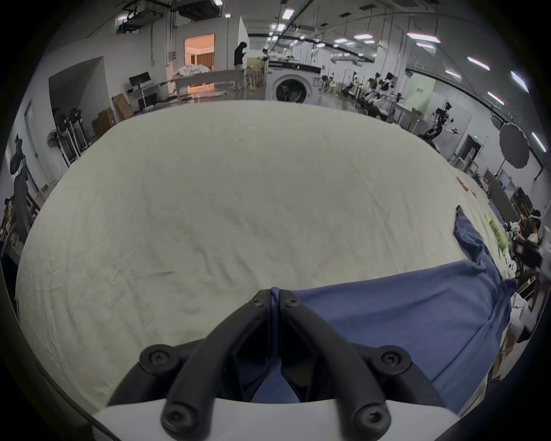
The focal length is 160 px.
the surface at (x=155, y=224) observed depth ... 16.7 centimetres
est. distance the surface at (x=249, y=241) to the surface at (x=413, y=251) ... 23.3 centimetres
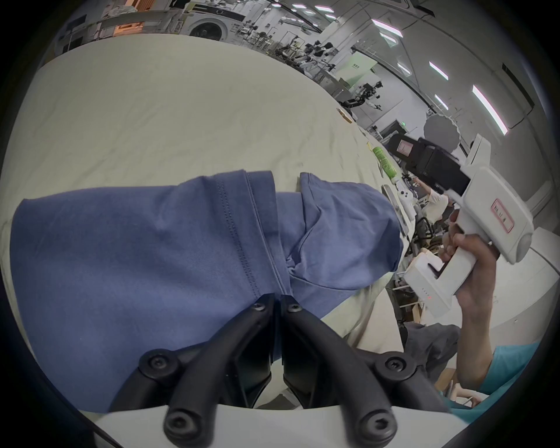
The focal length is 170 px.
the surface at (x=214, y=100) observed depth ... 17.7 centimetres
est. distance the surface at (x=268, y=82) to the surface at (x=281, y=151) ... 29.8 centimetres
